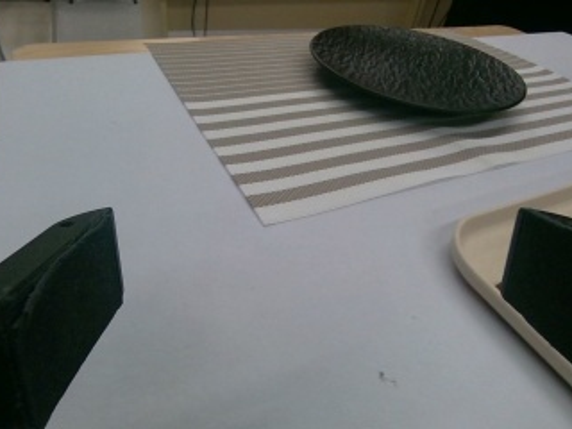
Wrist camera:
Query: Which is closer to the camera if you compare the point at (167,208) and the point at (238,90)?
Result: The point at (167,208).
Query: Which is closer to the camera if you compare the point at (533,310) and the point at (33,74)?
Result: The point at (533,310).
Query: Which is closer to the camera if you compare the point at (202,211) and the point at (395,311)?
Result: The point at (395,311).
